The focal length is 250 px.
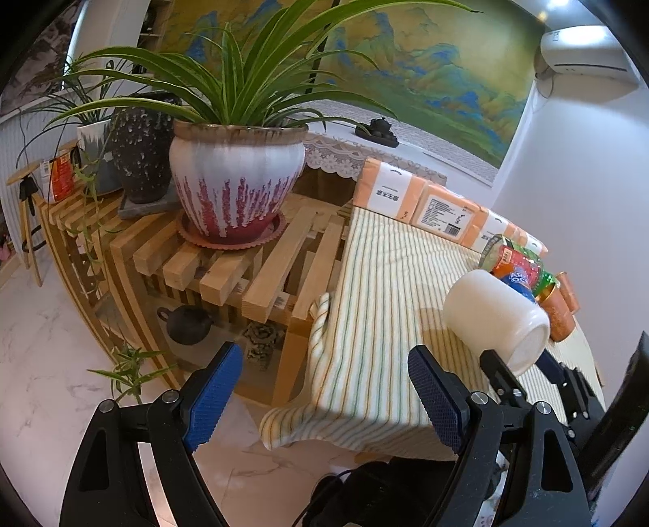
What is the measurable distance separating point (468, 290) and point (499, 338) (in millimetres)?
61

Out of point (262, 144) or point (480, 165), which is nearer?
point (262, 144)

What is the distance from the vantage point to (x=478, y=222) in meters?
0.40

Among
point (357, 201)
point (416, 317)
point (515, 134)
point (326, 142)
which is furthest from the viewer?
point (515, 134)

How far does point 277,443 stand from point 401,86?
181.0cm

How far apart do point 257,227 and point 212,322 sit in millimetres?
426

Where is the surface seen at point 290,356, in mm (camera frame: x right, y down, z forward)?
(-42, 94, 283)

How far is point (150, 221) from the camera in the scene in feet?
0.96

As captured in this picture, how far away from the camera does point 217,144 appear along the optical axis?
184 mm

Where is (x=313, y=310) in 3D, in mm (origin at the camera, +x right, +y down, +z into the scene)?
(-12, 33, 241)

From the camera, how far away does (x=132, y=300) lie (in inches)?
11.93

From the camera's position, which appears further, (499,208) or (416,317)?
(499,208)

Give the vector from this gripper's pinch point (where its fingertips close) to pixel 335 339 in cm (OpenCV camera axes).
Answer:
(0.8, 1.7, 6.9)

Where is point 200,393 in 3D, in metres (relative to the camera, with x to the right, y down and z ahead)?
(-0.042, 0.039, 0.070)

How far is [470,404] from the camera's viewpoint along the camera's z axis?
68 mm

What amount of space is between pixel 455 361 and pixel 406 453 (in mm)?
103

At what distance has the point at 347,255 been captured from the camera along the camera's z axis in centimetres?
30.1

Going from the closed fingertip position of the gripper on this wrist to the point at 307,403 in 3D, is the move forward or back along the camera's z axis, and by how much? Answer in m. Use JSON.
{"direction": "forward", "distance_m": 0.031}

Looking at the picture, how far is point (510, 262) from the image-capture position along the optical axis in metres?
0.30

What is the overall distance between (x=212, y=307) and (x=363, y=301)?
1.662ft

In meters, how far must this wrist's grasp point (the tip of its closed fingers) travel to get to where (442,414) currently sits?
0.07

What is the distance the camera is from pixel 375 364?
192mm

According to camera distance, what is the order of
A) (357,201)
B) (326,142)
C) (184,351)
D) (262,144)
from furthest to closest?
(326,142) > (184,351) > (357,201) > (262,144)

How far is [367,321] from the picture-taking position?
0.23m

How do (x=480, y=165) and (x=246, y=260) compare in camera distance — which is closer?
(x=246, y=260)

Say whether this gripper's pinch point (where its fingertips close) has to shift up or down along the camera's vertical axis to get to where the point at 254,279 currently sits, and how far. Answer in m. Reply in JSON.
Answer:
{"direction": "up", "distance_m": 0.032}

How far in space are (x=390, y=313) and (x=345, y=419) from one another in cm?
11.8
